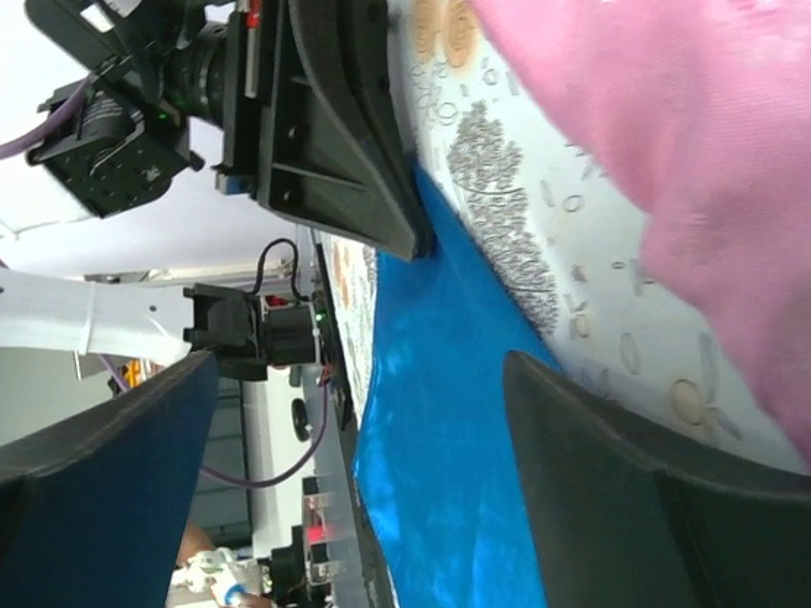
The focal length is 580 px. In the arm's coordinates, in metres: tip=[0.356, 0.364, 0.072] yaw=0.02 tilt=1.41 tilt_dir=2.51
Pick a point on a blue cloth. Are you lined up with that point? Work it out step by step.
Blue cloth: at (436, 463)
Going straight down, the gripper lands at: (542, 348)
Error right in the image ~ -0.085 m
Error up in the image ~ -0.083 m
Image right, in the arm's axes = (cos(yaw), sin(yaw)) = (cos(0.02), sin(0.02)) = (1.000, 0.020)
Image up, in the arm's axes = (-sin(yaw), cos(yaw)) = (-0.020, 1.000)
Move = error right * image right + error up * image up = -0.085 * (1.000, 0.020) + (-0.083) * (-0.020, 1.000) = (-0.083, -0.085) m
New position = tip + move = (0.356, 0.364) + (-0.083, -0.085) = (0.273, 0.279) m
Length of the move = sqrt((-0.083)**2 + (-0.085)**2) = 0.119 m
Lined up (within 0.02 m)? 0.119 >= 0.02, so no
